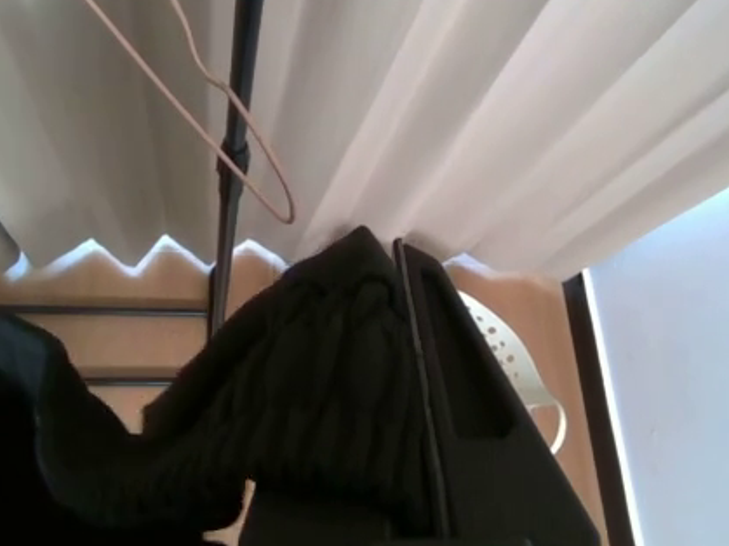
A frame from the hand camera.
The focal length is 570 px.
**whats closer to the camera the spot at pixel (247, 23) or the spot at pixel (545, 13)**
The spot at pixel (247, 23)

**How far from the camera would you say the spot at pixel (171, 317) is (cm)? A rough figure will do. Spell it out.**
One hundred twenty-six centimetres

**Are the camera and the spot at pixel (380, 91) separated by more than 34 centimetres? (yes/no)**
Yes

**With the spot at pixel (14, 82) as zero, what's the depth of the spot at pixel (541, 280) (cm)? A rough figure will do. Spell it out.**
Eighty-one centimetres

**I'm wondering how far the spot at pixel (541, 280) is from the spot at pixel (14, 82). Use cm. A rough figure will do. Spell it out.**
One hundred thirty centimetres

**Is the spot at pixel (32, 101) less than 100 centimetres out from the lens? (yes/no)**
Yes

